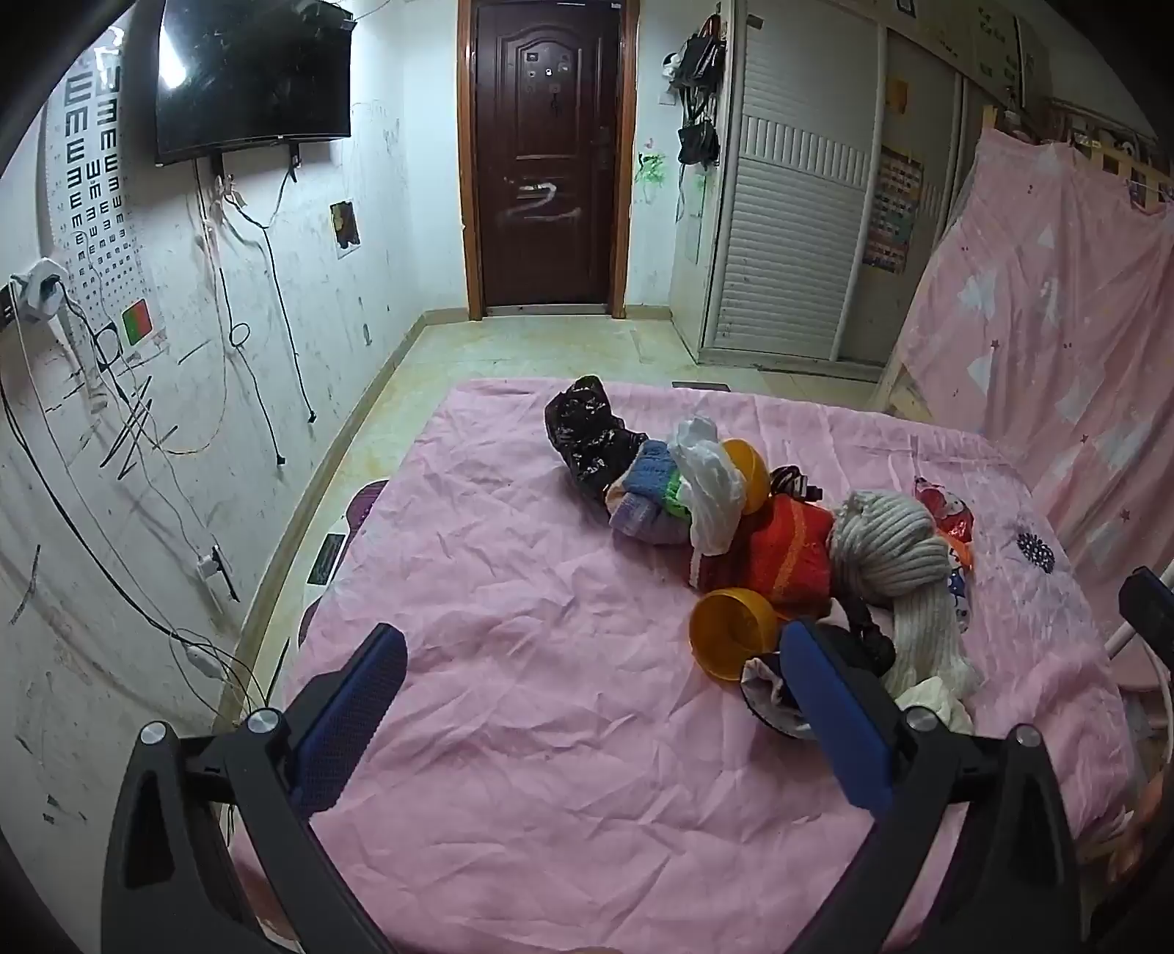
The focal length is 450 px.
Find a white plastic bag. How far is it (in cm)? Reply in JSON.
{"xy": [711, 494], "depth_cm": 19.0}
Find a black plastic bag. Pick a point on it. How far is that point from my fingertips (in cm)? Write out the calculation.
Where the fingertips would meet: at (589, 618), depth ≈ 13.1 cm
Black plastic bag: at (585, 432), depth ≈ 26.6 cm
Forward = object depth - fingertip depth = 26.6 - 13.1 = 13.5 cm
Right of the fingertips ≈ -0.3 cm
Down from the fingertips ≈ -7.5 cm
Distance = √(forward² + right² + down²) = √(13.5² + (-0.3)² + (-7.5)²) = 15.4 cm
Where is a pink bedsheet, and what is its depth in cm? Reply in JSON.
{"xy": [556, 783], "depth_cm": 15.3}
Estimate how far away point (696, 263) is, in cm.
188.6
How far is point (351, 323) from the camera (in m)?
1.495
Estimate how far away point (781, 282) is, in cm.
177.4
